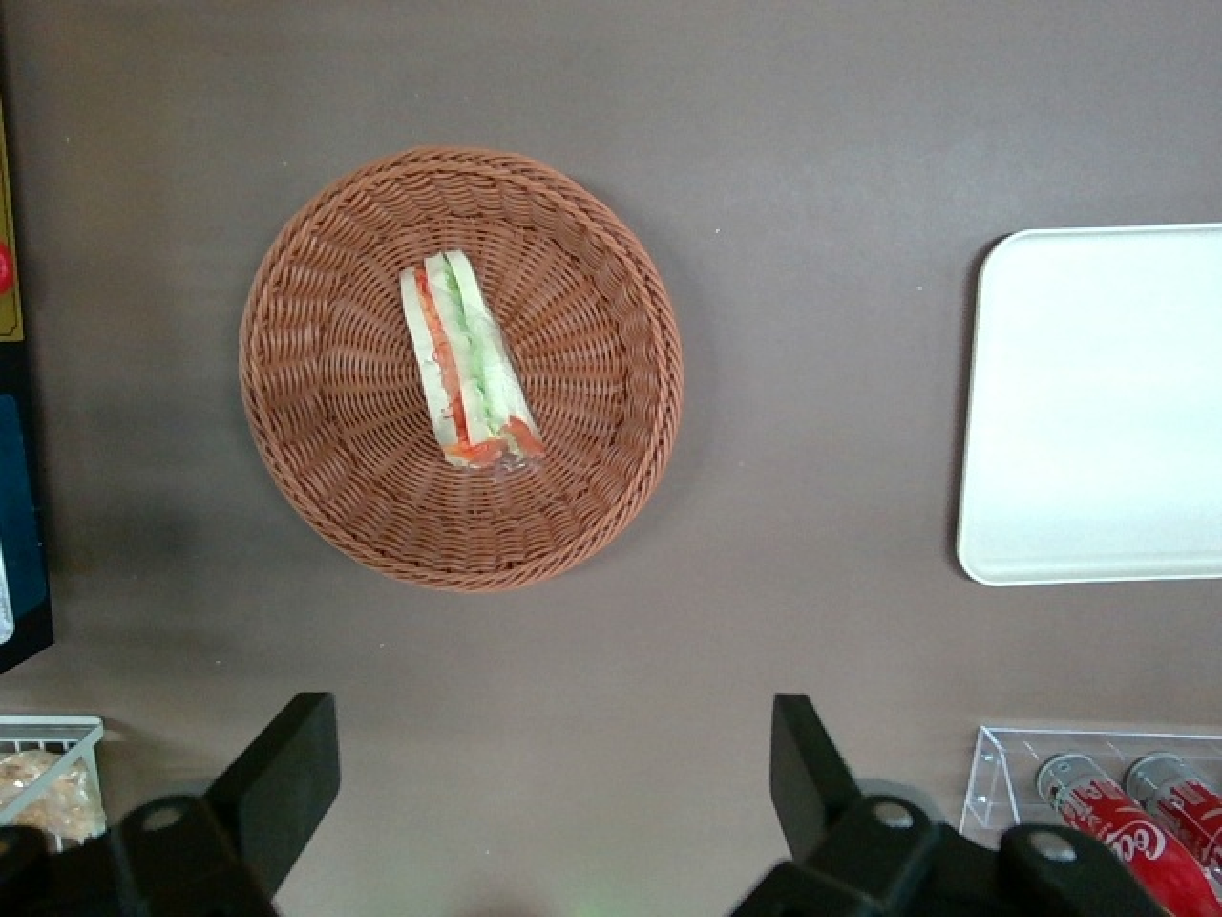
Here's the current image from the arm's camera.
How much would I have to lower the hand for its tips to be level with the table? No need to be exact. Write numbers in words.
three hundred ninety-six millimetres
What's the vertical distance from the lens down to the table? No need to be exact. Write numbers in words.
five hundred forty-two millimetres
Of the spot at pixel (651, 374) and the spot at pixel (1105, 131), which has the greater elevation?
the spot at pixel (651, 374)
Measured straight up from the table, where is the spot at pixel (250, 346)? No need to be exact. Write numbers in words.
fifty-two millimetres
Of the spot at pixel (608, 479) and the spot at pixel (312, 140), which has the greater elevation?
the spot at pixel (608, 479)
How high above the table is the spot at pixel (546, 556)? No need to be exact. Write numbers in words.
fifty-three millimetres
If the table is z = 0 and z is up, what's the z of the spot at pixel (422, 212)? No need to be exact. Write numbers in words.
seventeen millimetres
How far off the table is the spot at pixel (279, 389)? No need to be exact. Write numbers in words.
thirty-seven millimetres
